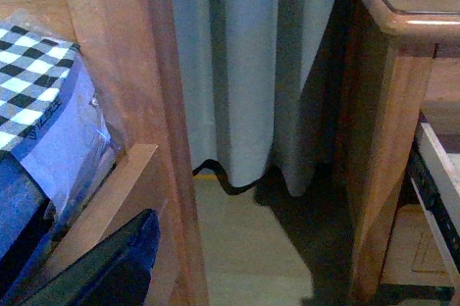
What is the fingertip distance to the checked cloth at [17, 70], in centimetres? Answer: Roughly 24.8 centimeters.
